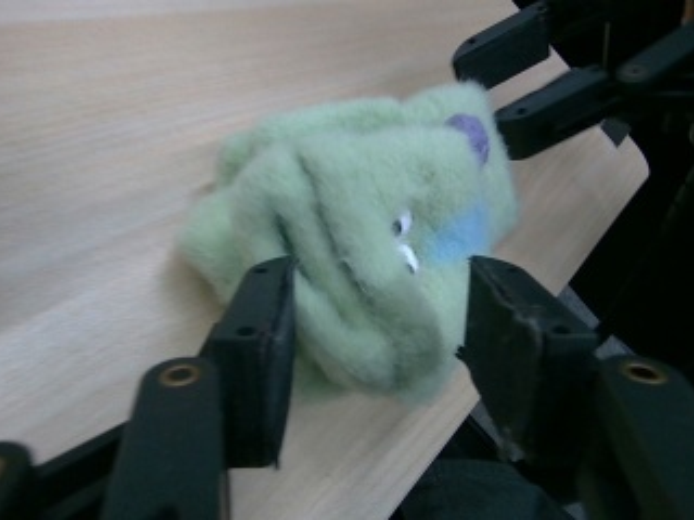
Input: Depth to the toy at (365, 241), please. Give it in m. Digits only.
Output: 0.117
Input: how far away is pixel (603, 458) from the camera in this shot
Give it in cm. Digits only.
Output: 6.4
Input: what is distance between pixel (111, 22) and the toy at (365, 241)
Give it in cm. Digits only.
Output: 13.2
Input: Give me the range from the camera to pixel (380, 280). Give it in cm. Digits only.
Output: 11.6
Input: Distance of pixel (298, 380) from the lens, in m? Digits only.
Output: 0.141
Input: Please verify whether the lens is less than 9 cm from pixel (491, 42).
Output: no
